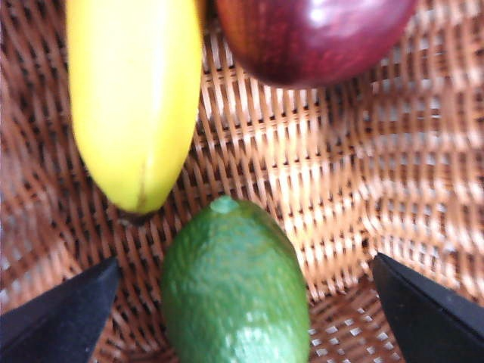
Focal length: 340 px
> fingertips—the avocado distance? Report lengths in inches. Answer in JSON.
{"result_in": 0.6}
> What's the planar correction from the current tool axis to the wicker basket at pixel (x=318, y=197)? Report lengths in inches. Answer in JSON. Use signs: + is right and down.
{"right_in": 1.3, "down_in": -0.2}
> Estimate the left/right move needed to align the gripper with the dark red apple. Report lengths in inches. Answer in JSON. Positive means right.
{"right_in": 0.7}
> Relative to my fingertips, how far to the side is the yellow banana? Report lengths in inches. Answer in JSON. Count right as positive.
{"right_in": -1.4}
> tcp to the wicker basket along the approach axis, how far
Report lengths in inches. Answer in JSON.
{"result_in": 1.8}
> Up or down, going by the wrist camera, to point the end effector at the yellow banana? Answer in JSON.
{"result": "up"}
